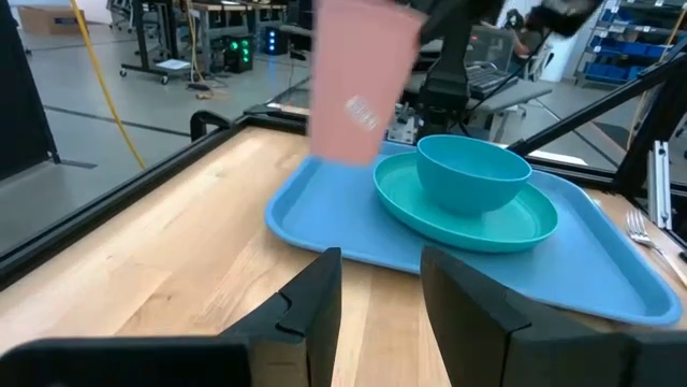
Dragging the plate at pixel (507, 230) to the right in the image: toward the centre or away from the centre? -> away from the centre
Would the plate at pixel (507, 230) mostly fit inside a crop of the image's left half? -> no
